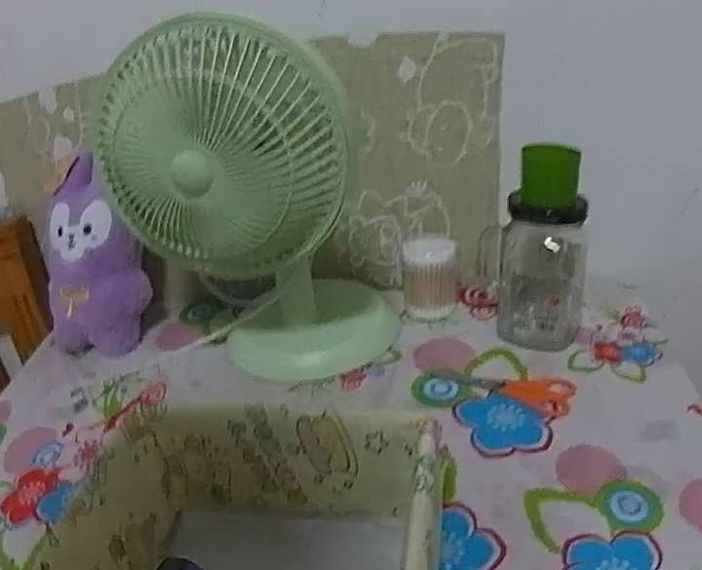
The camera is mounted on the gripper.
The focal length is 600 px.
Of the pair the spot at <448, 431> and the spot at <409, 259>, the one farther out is the spot at <409, 259>.
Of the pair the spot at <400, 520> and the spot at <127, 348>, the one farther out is the spot at <127, 348>.
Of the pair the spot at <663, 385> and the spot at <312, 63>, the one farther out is the spot at <663, 385>.
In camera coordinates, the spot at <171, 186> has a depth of 428 mm.
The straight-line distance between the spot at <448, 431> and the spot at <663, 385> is 202 mm.
